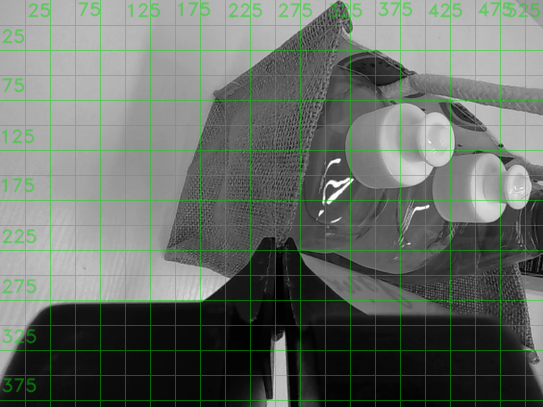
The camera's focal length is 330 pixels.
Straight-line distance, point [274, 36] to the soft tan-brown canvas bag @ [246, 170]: 18 centimetres.
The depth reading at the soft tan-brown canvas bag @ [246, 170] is 18 centimetres.
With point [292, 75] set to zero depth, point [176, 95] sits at 9 centimetres.
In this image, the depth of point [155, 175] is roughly 25 centimetres.
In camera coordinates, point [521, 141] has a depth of 49 centimetres.
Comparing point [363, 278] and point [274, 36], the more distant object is point [274, 36].
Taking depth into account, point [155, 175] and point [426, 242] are 19 centimetres apart.
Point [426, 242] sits 17 centimetres from the camera.
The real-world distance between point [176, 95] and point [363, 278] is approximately 19 centimetres.
